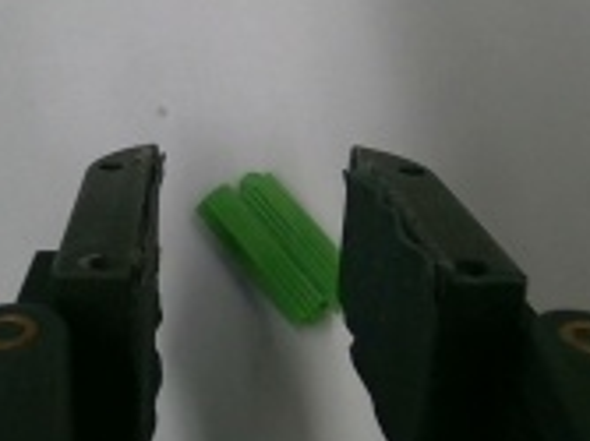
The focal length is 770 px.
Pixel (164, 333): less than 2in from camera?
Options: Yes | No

No

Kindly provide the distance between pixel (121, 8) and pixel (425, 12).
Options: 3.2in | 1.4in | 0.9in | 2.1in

2.1in

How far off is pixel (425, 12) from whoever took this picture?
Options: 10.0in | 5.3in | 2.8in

5.3in

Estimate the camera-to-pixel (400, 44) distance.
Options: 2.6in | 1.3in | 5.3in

5.3in

